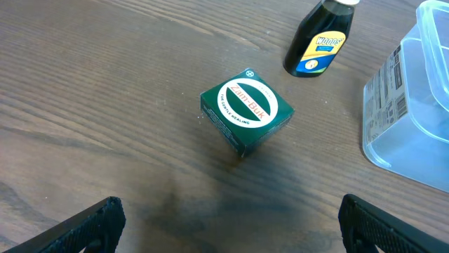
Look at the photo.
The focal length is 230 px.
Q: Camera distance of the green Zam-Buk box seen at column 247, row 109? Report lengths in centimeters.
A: Around 20.5 cm.
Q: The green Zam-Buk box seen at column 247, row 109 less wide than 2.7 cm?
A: no
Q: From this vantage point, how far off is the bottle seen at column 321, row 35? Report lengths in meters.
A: Around 0.222 m.
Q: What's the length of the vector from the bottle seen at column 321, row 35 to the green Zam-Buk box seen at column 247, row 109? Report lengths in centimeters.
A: Around 10.6 cm, point to point.
